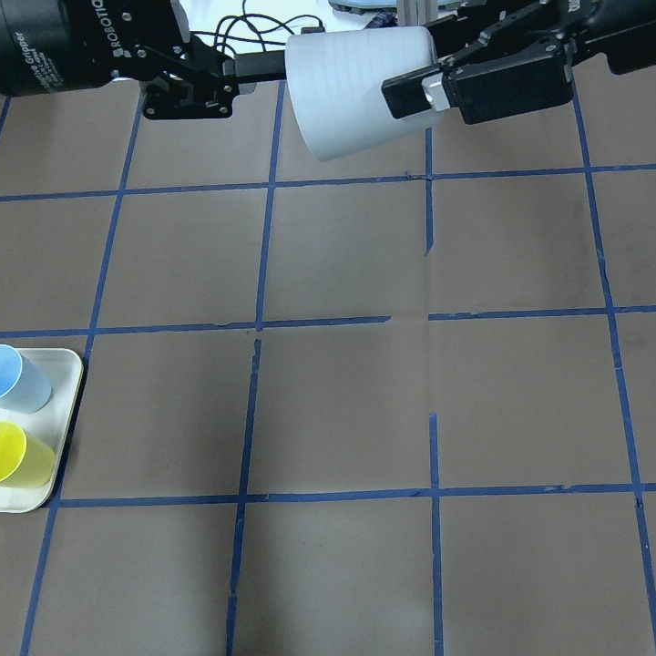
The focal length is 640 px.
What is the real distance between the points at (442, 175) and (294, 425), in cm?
44.1
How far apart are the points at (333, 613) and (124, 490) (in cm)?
30.8
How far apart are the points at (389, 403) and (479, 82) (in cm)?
56.4
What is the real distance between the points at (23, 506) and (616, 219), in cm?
88.7
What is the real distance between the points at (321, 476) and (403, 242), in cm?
35.6
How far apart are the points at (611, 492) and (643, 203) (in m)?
0.432
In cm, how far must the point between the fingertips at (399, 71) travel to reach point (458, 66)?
6.6
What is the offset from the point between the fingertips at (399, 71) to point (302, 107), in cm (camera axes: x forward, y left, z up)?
-2.2, 5.6, -3.0
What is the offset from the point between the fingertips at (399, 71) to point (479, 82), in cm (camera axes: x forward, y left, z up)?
-7.2, -4.2, -3.4
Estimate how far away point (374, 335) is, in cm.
87.3
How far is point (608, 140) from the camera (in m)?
0.990
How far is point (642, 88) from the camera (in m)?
1.033
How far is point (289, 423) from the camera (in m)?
0.832
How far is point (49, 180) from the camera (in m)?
1.027
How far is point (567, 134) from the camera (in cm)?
99.8
